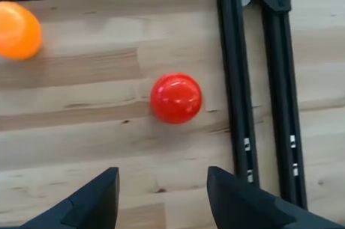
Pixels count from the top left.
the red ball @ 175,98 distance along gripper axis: 5.9 inches
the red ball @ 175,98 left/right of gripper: right
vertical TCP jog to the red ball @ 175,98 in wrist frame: up 0.2 inches
